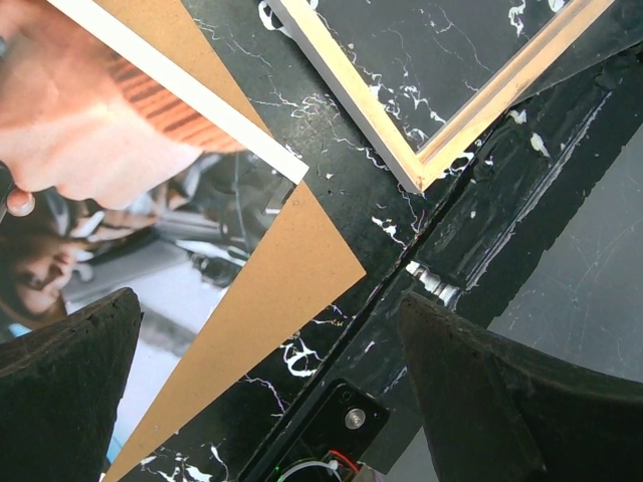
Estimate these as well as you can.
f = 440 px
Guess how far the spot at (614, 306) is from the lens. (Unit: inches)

The depth is 19.8 in.

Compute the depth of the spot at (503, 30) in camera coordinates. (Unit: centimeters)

That's 38.0 cm.

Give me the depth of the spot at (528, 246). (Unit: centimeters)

Close to 43.6 cm.

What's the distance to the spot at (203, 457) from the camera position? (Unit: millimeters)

It's roughly 348 mm from the lens.

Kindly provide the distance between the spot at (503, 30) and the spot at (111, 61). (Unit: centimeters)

About 31.4 cm apart.

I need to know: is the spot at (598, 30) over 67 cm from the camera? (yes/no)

No.

